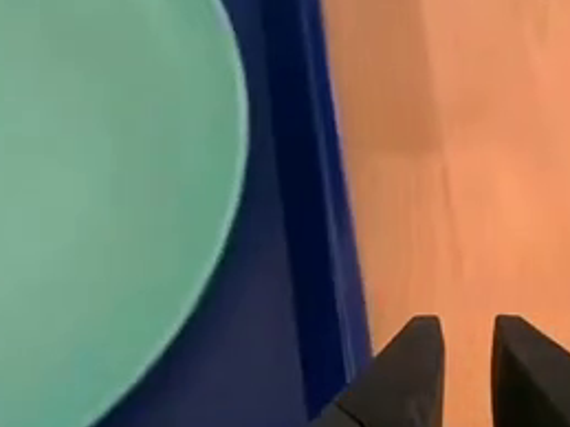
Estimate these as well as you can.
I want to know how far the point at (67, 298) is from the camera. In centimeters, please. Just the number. 25.4
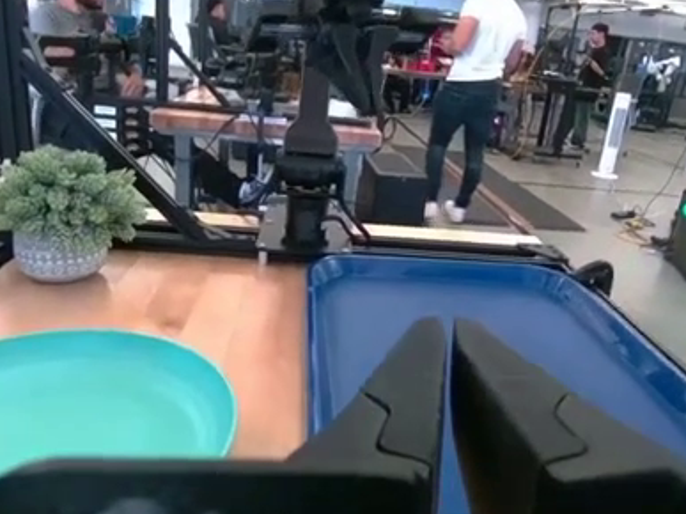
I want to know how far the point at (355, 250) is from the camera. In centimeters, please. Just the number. 80.3
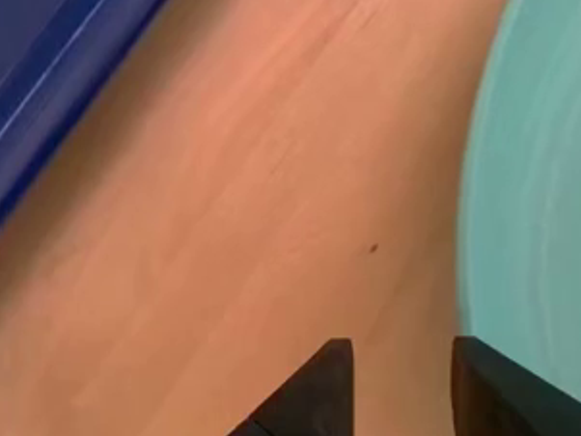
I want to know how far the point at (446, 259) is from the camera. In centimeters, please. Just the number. 14.9
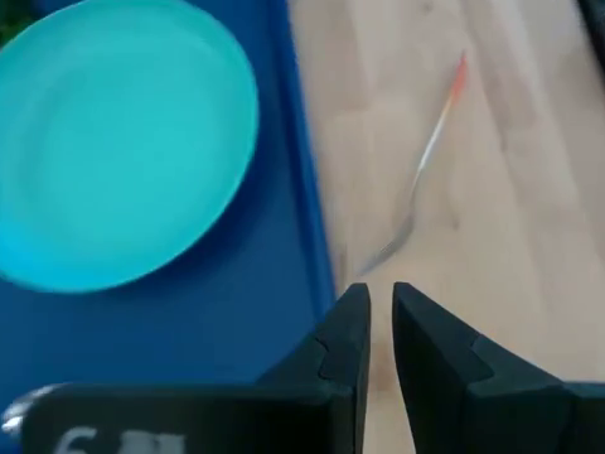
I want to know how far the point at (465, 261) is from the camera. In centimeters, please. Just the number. 29.5
